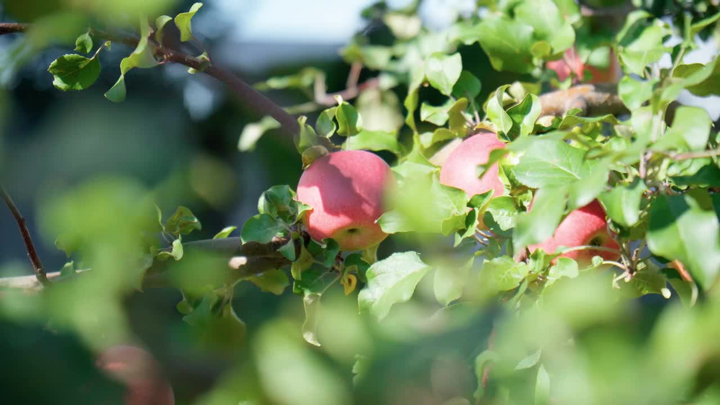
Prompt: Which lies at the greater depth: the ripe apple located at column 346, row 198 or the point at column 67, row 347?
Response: The ripe apple located at column 346, row 198

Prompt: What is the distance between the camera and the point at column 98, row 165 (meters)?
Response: Roughly 0.355m

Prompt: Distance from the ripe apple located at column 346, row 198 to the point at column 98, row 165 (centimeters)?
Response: Roughly 36.8cm

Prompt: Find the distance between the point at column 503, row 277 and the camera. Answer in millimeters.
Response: Roughly 616mm

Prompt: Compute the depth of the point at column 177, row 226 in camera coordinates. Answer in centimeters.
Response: Roughly 69.7cm

